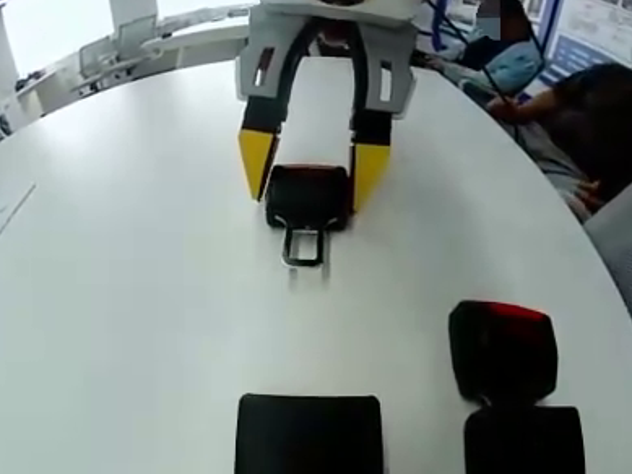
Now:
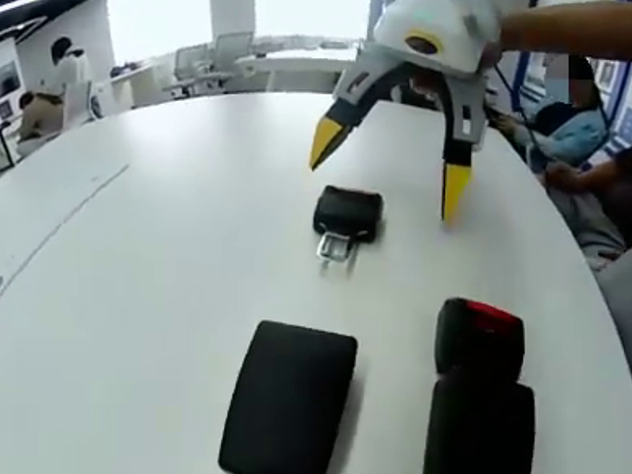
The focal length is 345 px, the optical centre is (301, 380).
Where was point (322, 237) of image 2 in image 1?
[282, 234]
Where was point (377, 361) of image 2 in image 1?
[391, 393]
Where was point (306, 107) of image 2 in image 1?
[220, 77]
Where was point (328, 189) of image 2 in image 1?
[276, 170]
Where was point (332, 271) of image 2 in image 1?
[304, 280]
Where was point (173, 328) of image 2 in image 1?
[125, 400]
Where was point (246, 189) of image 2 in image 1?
[174, 184]
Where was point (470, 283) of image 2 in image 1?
[467, 262]
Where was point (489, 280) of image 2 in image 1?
[486, 253]
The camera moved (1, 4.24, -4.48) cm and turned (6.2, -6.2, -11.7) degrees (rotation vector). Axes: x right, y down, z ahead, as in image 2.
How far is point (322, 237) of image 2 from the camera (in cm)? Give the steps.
Match in image 1: (282, 234)
Lens distortion: too large to triangulate
Depth by eye ≈ 24.5 cm
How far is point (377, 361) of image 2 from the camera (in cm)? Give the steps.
Match in image 1: (391, 393)
Lens distortion: small
With the camera's turn undone = (391, 393) rotated by (-6.2, 6.2, 11.7) degrees = (425, 454)
Disparity in y = 454 - 361 = 93 px
Pixels from centre = 454 - 380 = 74 px
Depth = (focal length × move down - pixels from centre × move ahead) / disparity = (345 × 4.24 - 74 × (-4.48)) / 93 = (1462.8 - (-331.52)) / 93 = 1794.32 / 93 = 19.3 cm
